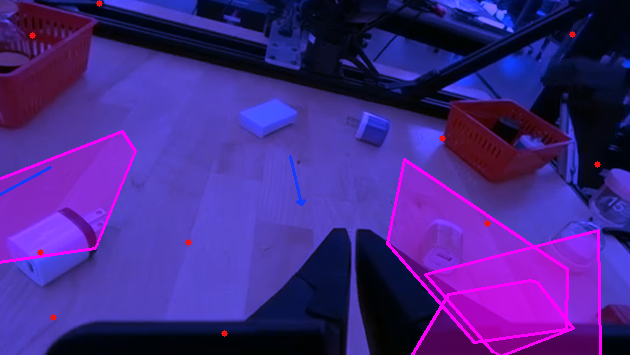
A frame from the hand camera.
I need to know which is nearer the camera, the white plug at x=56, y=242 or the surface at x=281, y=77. The white plug at x=56, y=242
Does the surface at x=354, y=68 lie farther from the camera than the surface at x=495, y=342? Yes
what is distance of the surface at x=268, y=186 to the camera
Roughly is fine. 339 mm
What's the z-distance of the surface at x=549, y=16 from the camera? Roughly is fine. 495 mm
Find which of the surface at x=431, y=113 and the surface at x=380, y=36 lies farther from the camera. The surface at x=380, y=36
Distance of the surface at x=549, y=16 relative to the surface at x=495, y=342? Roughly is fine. 595 mm
